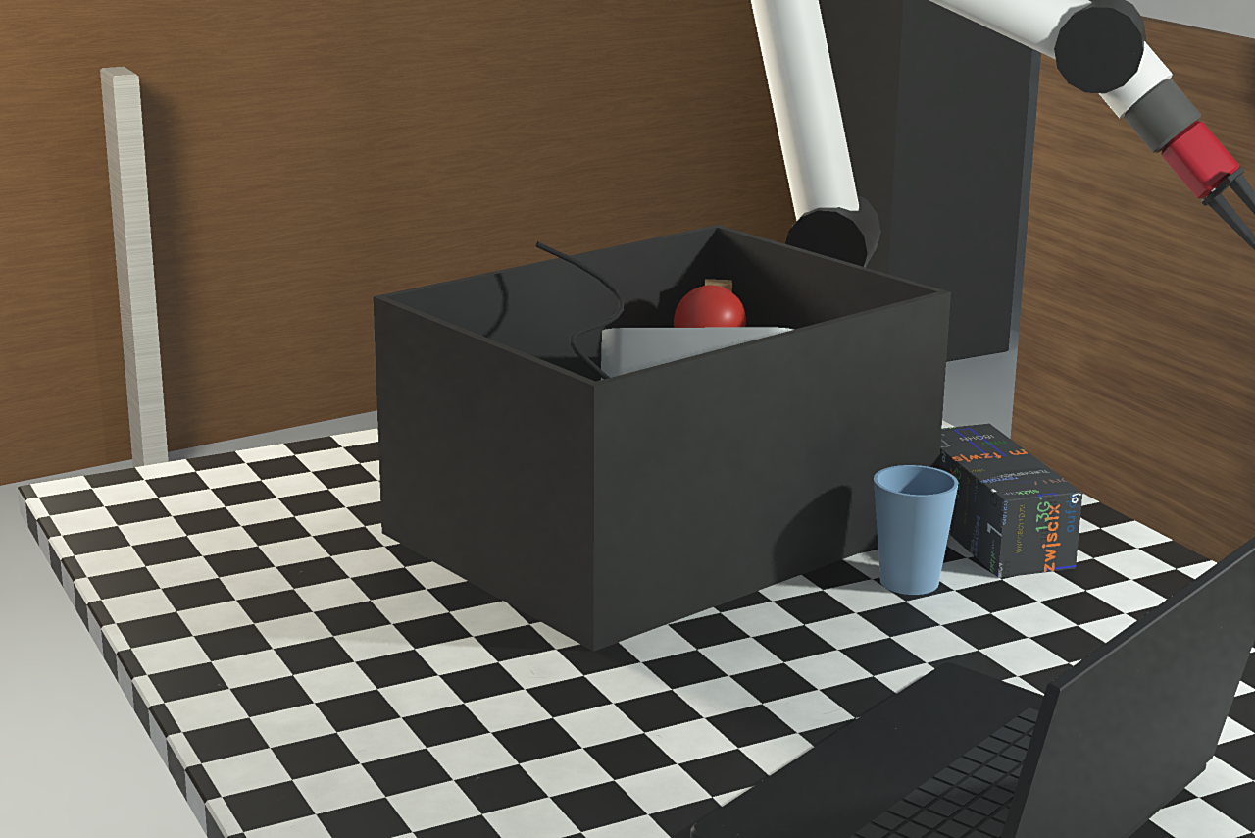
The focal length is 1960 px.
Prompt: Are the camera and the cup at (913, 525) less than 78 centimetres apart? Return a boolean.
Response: False

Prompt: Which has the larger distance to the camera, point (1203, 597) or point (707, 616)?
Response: Point (707, 616).

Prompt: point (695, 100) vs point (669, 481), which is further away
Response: Point (695, 100).

